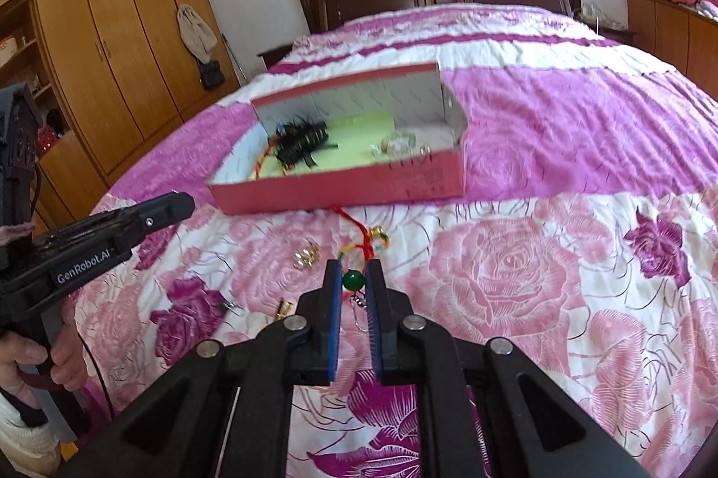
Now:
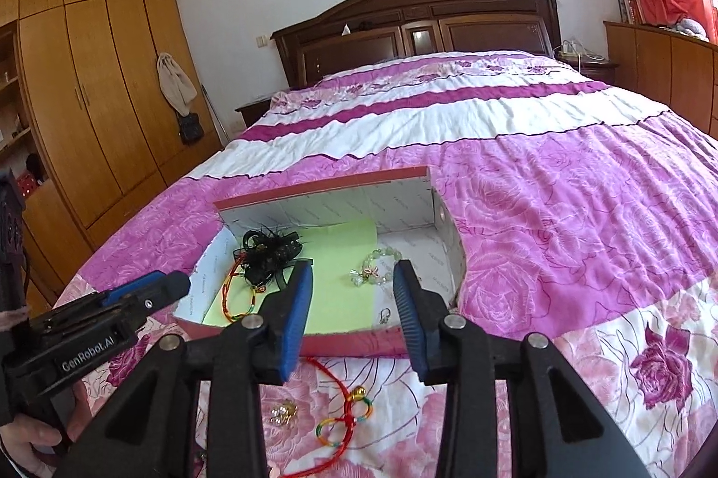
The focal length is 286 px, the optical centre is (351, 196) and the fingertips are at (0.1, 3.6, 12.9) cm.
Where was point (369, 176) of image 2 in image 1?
[388, 71]
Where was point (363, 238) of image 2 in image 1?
[382, 127]
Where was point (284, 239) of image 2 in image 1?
[313, 126]
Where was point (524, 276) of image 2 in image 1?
[520, 152]
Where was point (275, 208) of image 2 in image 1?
[307, 102]
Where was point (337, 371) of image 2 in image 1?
[357, 216]
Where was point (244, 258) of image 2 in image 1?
[277, 141]
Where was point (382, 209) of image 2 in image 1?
[399, 102]
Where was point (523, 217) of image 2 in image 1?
[522, 115]
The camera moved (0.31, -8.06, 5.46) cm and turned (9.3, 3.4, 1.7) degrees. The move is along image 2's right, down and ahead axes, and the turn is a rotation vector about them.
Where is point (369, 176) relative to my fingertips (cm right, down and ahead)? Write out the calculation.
Match in image 1: (388, 71)
Lens distortion: too large to triangulate
Estimated depth ~ 29.6 cm
Right of the camera = (x - centre x) * depth / focal length = (369 - 351) * 29.6 / 286 = 1.9 cm
Down from the camera = (y - centre y) * depth / focal length = (176 - 196) * 29.6 / 286 = -2.1 cm
Offset = (right, down, depth) - fingertips = (1.9, -2.1, 29.6) - (0.1, 3.6, 12.9) = (1.8, -5.7, 16.7) cm
Would closing now pinch that exact spot? no
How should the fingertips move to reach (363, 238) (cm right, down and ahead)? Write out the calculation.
Match in image 1: (382, 127)
Lens distortion: small
Corrected for the turn = (382, 127) rotated by (-9.3, -3.4, -1.7) degrees = (363, 174)
Disparity in y = 174 - 238 = -64 px
Pixels from centre = 174 - 196 = -22 px
Depth = (focal length * move down - pixels from centre * move ahead) / disparity = (286 * (-8.06) - (-22) * 5.46) / (-64) = (-2305.16 - (-120.12)) / (-64) = -2185.04 / (-64) = 34.1 cm
Right of the camera = (x - centre x) * depth / focal length = (363 - 351) * 34.1 / 286 = 1.4 cm
Down from the camera = (y - centre y) * depth / focal length = (238 - 196) * 34.1 / 286 = 5.0 cm
Offset = (right, down, depth) - fingertips = (1.4, 5.0, 34.1) - (0.1, 3.6, 12.9) = (1.3, 1.4, 21.2) cm
Would closing now pinch that exact spot? no
